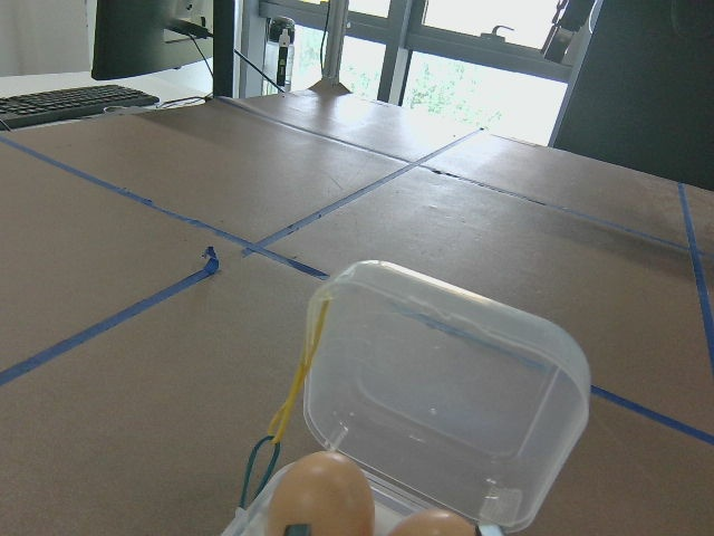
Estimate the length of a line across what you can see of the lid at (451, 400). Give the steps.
Physical span ≈ 11.1 cm
Edge pixels: (306, 346), (575, 446)
Span in pixels = √((575 − 306)² + (446 − 346)²) = 287 px
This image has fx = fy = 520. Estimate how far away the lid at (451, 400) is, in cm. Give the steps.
Depth = focal length × physical span / span in pixels = 520 × 11.1 / 287 = 20.1 cm
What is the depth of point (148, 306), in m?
0.383
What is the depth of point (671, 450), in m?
0.337
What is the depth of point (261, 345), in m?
0.363
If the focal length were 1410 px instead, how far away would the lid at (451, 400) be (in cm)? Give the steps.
Depth = focal length × physical span / span in pixels = 1410 × 11.1 / 287 = 54.5 cm
